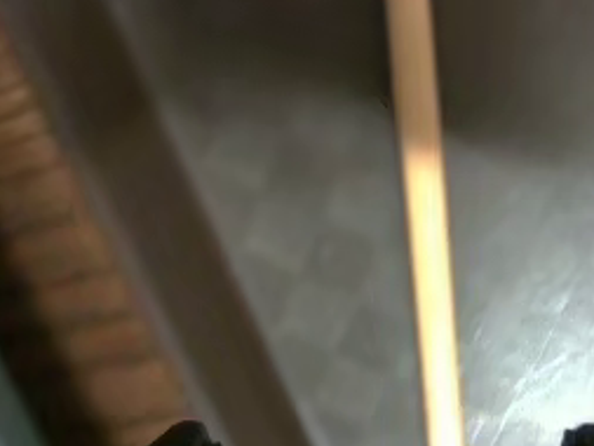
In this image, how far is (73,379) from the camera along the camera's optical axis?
0.545 ft

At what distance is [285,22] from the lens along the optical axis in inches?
5.45

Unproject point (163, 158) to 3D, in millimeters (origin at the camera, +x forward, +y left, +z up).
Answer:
(150, 25, 13)

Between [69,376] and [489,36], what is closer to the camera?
[489,36]

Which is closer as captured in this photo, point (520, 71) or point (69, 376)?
point (520, 71)

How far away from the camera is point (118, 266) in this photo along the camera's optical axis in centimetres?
15.8

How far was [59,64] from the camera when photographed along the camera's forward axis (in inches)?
5.85

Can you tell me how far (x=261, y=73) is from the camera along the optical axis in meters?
0.14

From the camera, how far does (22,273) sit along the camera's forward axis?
0.530ft

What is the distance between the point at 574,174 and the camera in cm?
13.6

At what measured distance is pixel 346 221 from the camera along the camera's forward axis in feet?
0.48

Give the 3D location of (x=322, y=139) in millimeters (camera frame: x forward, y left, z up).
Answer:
(143, -5, 16)

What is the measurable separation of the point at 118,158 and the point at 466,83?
68 millimetres

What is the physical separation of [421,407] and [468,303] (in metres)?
0.02

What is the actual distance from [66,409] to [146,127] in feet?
0.21

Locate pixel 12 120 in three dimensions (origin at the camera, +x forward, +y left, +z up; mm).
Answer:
(153, 54, 20)

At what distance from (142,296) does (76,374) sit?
0.93 inches

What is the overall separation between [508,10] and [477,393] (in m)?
0.07

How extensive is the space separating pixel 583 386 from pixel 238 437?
0.235ft

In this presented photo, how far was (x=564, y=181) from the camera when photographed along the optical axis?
0.448 feet
